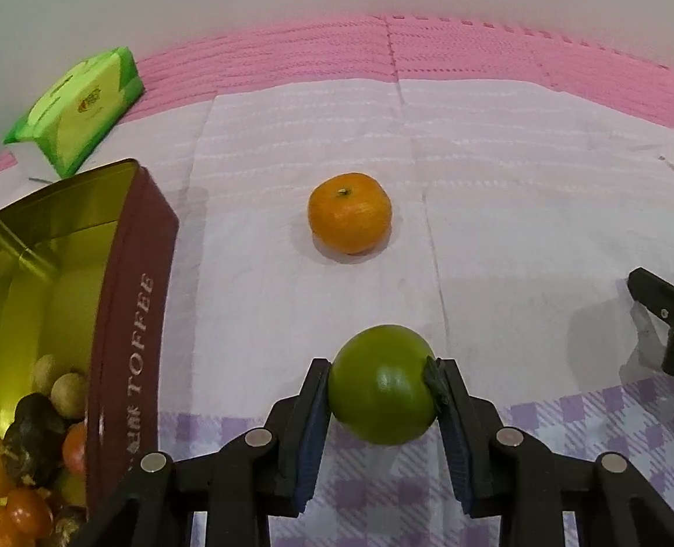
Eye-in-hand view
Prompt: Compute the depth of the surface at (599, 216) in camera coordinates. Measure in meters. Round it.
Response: 0.18 meters

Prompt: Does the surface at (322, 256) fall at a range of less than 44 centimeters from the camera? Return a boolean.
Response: True

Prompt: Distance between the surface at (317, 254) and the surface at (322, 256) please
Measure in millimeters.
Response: 3 millimeters

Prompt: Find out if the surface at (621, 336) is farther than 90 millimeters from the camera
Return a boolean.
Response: True

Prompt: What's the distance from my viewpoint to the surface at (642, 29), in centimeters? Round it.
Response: 25 centimeters

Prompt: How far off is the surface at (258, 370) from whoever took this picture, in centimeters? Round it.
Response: 16 centimeters

